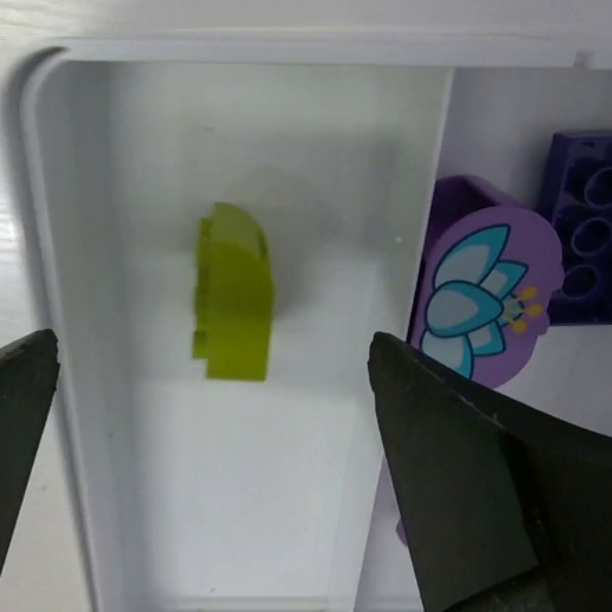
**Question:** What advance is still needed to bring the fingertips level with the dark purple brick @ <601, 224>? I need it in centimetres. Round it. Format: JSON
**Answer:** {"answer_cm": 4}

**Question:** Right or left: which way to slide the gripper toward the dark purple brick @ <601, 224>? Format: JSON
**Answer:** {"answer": "right"}

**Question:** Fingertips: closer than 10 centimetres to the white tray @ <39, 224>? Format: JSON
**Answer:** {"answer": true}

